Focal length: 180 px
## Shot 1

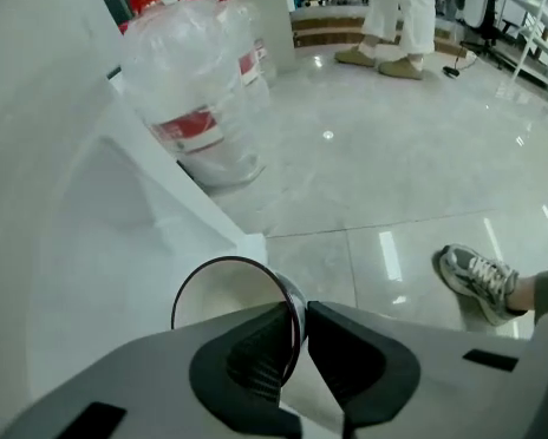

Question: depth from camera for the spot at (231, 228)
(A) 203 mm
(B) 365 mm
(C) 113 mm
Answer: B

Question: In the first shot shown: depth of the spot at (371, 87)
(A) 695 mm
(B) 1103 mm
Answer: A

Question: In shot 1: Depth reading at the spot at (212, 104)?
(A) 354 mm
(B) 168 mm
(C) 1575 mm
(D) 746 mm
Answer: A

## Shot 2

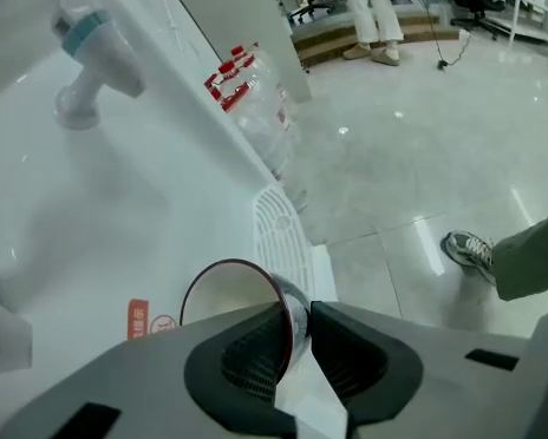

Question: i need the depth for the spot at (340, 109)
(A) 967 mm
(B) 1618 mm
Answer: A

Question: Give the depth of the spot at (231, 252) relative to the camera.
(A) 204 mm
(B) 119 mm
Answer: A

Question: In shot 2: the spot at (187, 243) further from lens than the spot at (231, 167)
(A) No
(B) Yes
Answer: A

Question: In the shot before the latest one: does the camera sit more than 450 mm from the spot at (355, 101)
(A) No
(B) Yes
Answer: B

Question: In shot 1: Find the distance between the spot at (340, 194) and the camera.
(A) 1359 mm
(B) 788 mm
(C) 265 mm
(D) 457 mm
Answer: D

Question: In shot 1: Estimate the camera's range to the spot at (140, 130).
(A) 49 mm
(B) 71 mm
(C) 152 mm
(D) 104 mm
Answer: C

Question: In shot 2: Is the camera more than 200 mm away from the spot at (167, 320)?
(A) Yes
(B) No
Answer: B

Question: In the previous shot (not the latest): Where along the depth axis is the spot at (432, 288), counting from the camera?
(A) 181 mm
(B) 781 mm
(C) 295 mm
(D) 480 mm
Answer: C

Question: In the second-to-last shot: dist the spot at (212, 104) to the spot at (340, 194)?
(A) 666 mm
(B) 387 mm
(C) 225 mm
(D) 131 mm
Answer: B

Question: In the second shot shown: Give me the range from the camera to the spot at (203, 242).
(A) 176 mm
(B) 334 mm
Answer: A

